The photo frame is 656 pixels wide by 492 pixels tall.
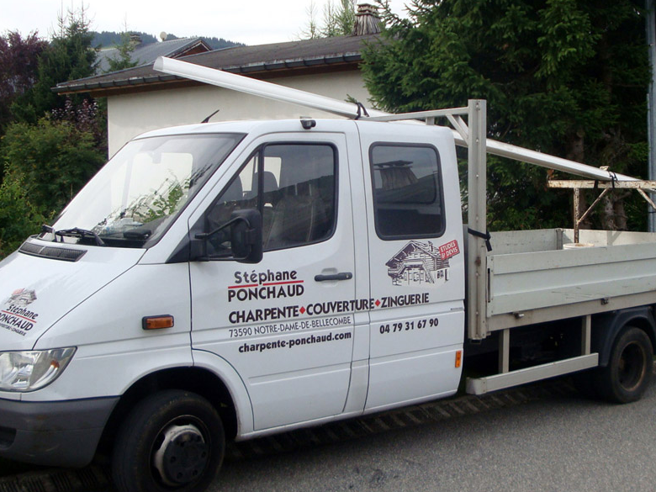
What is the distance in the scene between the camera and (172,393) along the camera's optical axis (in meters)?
4.58

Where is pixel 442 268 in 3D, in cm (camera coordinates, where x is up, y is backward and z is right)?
(-16, -569, 82)

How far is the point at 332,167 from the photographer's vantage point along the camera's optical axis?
17.2 ft

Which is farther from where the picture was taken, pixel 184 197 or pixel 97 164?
pixel 97 164

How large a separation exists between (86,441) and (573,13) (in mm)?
7962

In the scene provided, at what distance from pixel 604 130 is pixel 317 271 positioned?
309 inches

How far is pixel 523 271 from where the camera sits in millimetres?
6026

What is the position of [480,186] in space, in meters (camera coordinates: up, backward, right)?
(0.44, -5.90, 1.13)

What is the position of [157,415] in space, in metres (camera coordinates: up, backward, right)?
(-0.93, -4.46, -0.94)

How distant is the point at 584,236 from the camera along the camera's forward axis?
29.5ft

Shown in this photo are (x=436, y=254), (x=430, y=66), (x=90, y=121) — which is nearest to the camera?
(x=436, y=254)

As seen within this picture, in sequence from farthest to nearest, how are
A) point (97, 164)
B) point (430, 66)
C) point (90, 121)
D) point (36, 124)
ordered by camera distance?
point (36, 124), point (90, 121), point (97, 164), point (430, 66)

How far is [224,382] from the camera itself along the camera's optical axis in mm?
4724

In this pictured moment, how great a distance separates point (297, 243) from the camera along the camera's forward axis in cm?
502

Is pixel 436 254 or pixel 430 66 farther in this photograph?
pixel 430 66

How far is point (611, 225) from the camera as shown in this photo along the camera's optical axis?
11.8m

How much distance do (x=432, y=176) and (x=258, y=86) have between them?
4.73 ft

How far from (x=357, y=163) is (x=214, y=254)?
4.08 feet

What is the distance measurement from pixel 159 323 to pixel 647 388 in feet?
16.7

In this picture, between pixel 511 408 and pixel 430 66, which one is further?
pixel 430 66

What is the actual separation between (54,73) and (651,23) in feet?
79.3

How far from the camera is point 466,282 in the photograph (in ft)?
19.3

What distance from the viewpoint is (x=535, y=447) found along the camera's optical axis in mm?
5962
